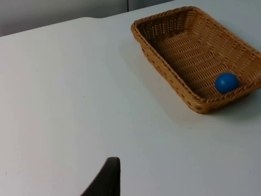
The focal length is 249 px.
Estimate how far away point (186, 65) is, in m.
0.562
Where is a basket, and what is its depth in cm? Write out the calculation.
Position in the image: (196, 52)
Endpoints: (167, 81), (227, 29)
Span in the image = sqrt((227 - 167)**2 + (81 - 29)**2) = 79 px
True span ~ 18.0 cm
Distance from the camera = focal length * true span / span in the image = 249 * 18.0 / 79 = 56.7 cm
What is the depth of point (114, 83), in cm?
54.8
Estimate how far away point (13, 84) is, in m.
0.554
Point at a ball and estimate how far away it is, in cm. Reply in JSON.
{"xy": [226, 82], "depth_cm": 47.6}
